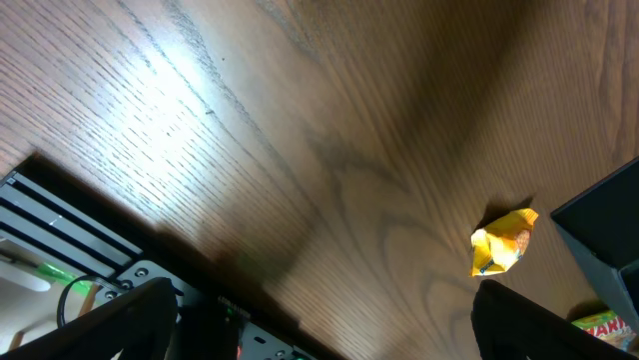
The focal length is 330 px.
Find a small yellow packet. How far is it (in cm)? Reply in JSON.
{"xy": [500, 240], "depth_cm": 31.7}
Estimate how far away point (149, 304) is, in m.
0.08
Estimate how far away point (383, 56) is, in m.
0.24
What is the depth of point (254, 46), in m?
0.22
